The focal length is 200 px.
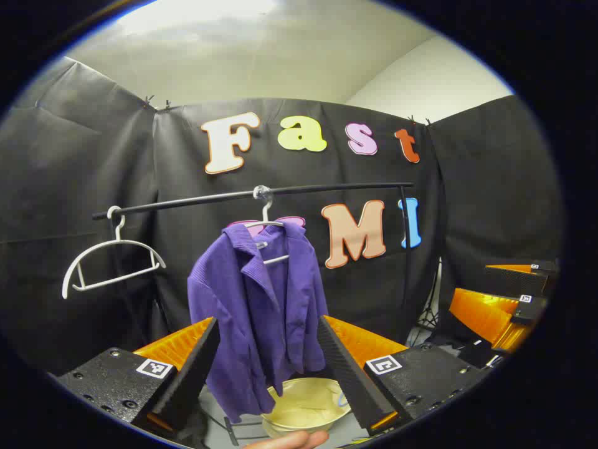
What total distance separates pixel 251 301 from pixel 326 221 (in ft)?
1.776

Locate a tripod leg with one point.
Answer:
[431,305]

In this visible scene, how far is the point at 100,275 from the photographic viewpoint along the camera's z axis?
1.082 feet

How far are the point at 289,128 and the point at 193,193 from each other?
53.9cm

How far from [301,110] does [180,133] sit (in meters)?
0.595

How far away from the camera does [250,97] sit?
0.812 m

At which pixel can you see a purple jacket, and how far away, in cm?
(263, 312), 33.3 cm

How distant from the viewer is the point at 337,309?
797 mm

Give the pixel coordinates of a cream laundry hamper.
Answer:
[307,405]

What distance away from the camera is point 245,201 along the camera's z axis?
0.762 metres

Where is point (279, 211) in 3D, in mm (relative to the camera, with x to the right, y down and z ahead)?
(-76, -60, 778)

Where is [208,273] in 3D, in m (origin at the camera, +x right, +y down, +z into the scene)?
(-0.133, 0.084, 0.266)

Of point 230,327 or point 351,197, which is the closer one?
point 230,327

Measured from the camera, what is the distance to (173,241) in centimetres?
65.4

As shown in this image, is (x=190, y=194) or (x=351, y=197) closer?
(x=190, y=194)

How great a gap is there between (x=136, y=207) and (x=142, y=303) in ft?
1.511

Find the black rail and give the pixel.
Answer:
(254,194)

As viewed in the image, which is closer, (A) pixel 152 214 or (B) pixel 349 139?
(A) pixel 152 214

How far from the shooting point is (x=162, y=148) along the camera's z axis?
0.667m

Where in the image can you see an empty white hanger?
(111, 265)

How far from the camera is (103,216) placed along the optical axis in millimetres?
292

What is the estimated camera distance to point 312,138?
0.829 meters
